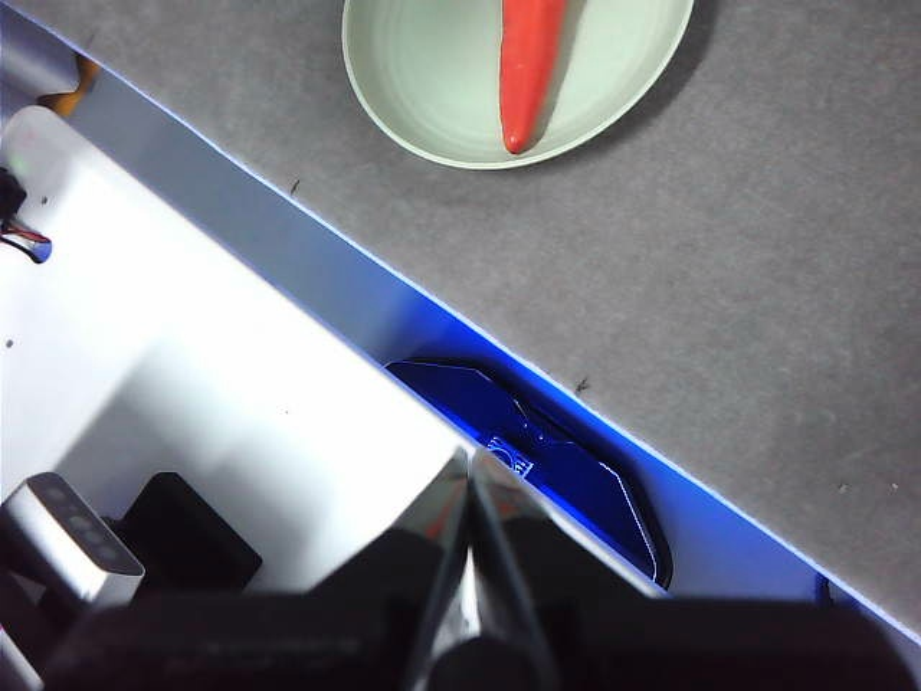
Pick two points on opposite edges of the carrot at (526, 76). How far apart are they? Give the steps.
Real span ~ 2.7 cm
Endpoints: (499, 75), (550, 77)
Span in the image = sqrt((550 - 499)**2 + (77 - 75)**2) = 51 px
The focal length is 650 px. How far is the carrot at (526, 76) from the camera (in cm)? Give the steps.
Distance = focal length * real span / span in the image = 650 * 2.7 / 51 = 34.4 cm
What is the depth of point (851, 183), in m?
0.316
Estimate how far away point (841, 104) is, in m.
0.322
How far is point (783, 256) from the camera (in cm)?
32.0
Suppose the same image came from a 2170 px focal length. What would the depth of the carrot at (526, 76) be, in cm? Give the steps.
Distance = focal length * real span / span in the image = 2170 * 2.7 / 51 = 114.9 cm
